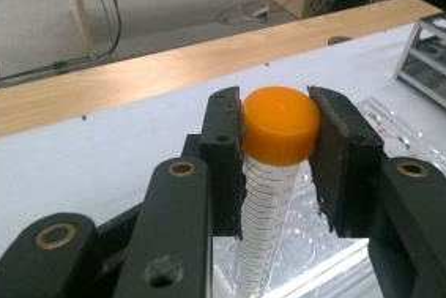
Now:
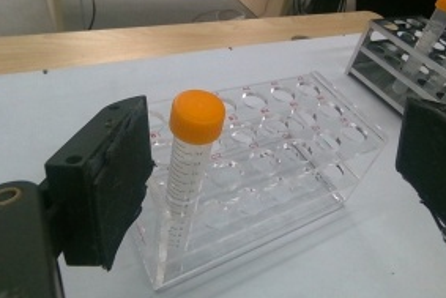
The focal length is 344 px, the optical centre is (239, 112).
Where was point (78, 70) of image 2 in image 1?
[115, 111]
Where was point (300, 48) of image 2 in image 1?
[340, 53]
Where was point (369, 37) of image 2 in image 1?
[418, 37]
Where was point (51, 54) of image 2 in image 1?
[87, 93]
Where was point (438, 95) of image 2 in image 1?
out of view
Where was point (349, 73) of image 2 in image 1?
[397, 77]
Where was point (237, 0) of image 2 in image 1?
out of view
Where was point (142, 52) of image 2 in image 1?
[176, 79]
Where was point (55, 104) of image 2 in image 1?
[98, 154]
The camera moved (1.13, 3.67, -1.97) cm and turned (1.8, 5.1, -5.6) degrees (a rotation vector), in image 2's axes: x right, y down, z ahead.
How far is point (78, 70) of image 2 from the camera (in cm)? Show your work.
Same point in image 1: (115, 111)
Lens distortion: small
With the camera's turn undone = (115, 111) rotated by (-1.8, -5.1, 5.6) degrees = (79, 108)
Disparity in y = 108 - 70 = 38 px
Pixels from centre = 108 - 112 = -4 px
Depth = (focal length * move down - pixels from centre * move ahead) / disparity = (344 * 3.67 - (-4) * (-1.97)) / 38 = (1262.48 - 7.88) / 38 = 1254.6 / 38 = 33.0 cm
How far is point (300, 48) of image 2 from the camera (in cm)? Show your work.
Same point in image 1: (340, 53)
Lens distortion: small
With the camera's turn undone = (340, 53) rotated by (-1.8, -5.1, 5.6) degrees = (312, 74)
Disparity in y = 74 - 48 = 26 px
Pixels from centre = 74 - 112 = -38 px
Depth = (focal length * move down - pixels from centre * move ahead) / disparity = (344 * 3.67 - (-38) * (-1.97)) / 26 = (1262.48 - 74.86) / 26 = 1187.62 / 26 = 45.7 cm
